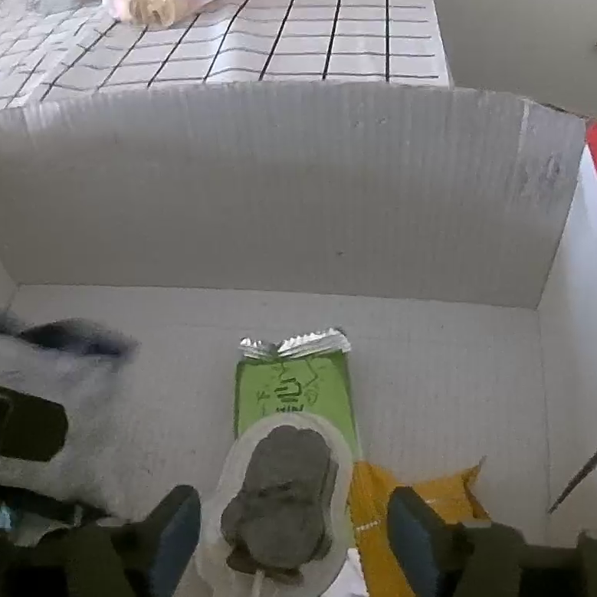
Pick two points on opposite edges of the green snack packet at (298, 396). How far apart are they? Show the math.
Actual size: about 4.5 cm
Edge pixels: (234, 403), (351, 392)
Size in pixels = sqrt((351 - 234)^2 + (403 - 392)^2) = 118 px
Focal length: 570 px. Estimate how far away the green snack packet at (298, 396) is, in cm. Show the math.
Depth = focal length * actual size / size in pixels = 570 * 4.5 / 118 = 21.7 cm
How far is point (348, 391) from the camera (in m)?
0.212
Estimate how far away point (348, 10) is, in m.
0.463
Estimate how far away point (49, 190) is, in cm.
23.0
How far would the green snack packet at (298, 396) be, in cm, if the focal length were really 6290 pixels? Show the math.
Depth = focal length * actual size / size in pixels = 6290 * 4.5 / 118 = 239.9 cm
